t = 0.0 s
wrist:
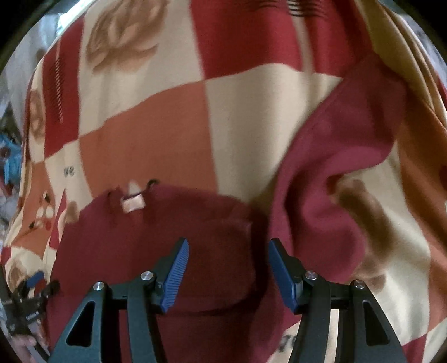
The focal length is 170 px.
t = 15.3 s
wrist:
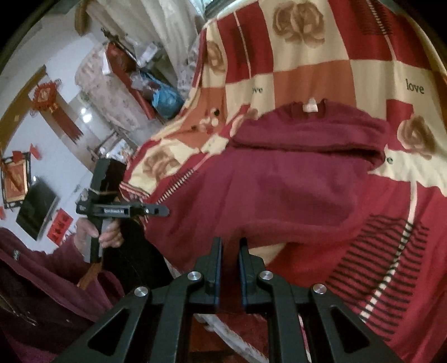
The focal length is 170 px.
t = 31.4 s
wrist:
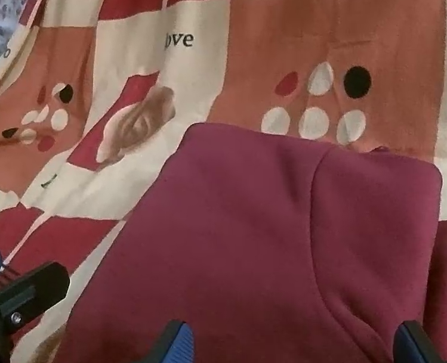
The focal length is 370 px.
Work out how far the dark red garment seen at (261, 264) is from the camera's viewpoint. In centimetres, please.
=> Looks like 16.6 centimetres.
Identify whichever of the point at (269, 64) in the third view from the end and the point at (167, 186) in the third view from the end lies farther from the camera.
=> I'd go with the point at (167, 186) in the third view from the end.
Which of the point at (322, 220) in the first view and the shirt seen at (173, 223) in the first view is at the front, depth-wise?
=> The point at (322, 220) in the first view is nearer.
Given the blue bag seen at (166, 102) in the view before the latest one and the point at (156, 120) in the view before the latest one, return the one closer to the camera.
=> Going with the blue bag seen at (166, 102) in the view before the latest one.
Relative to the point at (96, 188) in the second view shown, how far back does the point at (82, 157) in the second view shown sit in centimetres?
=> Close to 104.8 centimetres.
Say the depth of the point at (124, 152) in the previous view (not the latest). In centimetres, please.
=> 134.4 centimetres or so.
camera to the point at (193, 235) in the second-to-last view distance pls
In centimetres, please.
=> The depth is 28.6 centimetres.
